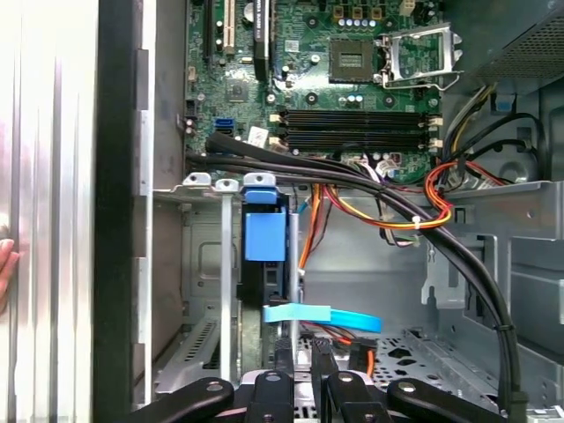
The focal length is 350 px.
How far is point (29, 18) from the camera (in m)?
0.348
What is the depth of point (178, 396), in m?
0.100
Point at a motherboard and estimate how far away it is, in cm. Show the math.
Pixel: (283, 77)
Edges: (186, 91), (439, 91)
Size in the image = 439 - 186 = 253 px
Actual size ≈ 24.6 cm
Depth = focal length × actual size / size in the image = 350 × 24.6 / 253 = 34.0 cm
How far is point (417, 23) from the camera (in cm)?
33.9
